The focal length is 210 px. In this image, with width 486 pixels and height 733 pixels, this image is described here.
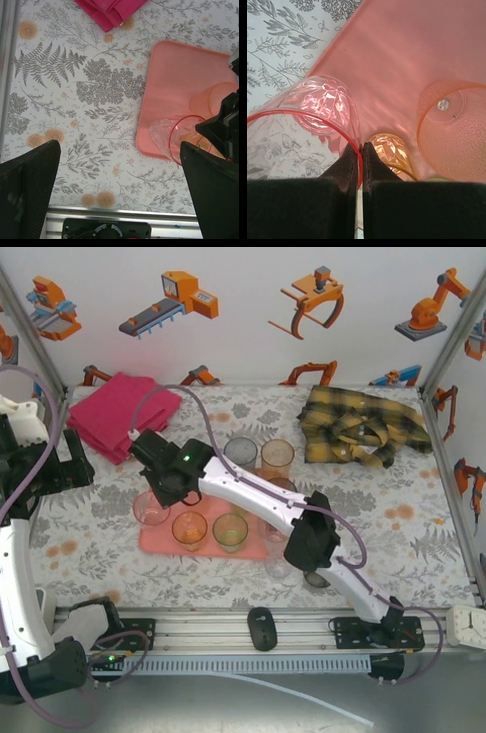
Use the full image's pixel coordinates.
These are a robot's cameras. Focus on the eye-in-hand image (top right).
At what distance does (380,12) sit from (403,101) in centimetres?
10.2

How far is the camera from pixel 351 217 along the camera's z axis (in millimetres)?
58

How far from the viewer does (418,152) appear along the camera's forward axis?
0.27 m

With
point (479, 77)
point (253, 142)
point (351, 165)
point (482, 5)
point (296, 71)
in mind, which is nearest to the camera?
point (351, 165)

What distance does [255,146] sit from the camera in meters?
0.14

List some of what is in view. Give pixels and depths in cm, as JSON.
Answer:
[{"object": "tray", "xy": [432, 46], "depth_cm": 22.5}]

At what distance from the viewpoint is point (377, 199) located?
3.7 cm

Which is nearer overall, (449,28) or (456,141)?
(449,28)

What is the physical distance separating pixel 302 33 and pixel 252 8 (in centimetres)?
6.6

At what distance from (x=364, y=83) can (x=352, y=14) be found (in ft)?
0.26

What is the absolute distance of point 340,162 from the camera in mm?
101

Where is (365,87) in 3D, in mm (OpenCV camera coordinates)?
(-1, -38, 250)

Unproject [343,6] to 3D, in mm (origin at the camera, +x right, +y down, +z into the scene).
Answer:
(-25, -124, 227)

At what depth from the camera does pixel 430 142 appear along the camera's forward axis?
24.0 centimetres

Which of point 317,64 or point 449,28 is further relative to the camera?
point 317,64

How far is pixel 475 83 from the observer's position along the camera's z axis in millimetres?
226

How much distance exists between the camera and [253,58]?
0.26m

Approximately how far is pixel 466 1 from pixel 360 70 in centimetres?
12.9
